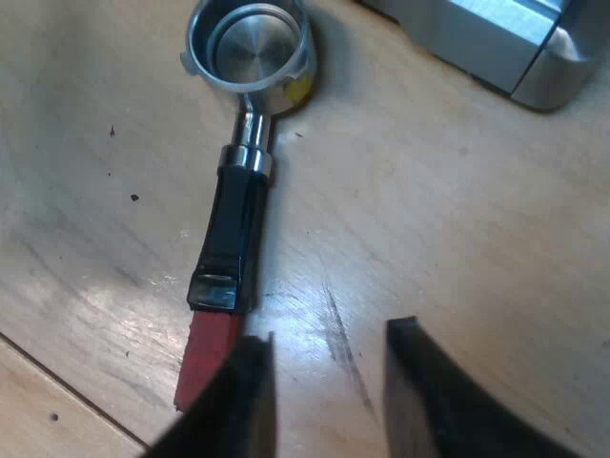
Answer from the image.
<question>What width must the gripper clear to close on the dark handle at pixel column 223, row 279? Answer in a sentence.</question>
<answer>From the image, the width of the dark handle at pixel column 223, row 279 is estimated at 2.7 centimeters.</answer>
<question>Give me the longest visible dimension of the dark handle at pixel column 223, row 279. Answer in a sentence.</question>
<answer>In the real world, the longest dimension of the dark handle at pixel column 223, row 279 is about 6.9 centimeters.</answer>
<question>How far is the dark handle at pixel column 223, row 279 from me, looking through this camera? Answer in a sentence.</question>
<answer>The camera sees the dark handle at pixel column 223, row 279 at a depth of 27.7 centimeters.</answer>
